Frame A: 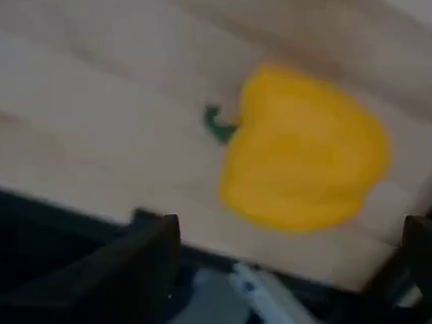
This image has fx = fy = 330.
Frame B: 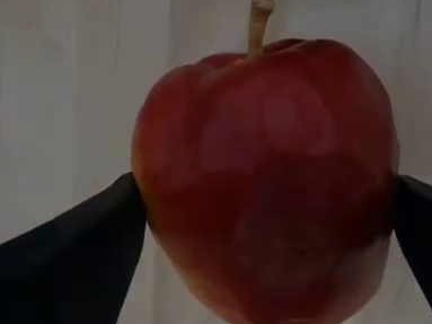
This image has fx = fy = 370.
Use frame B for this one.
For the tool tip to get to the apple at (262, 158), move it 0.5 cm left, 2.2 cm up and 2.5 cm back.
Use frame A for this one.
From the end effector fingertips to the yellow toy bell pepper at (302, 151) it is 5.3 cm.
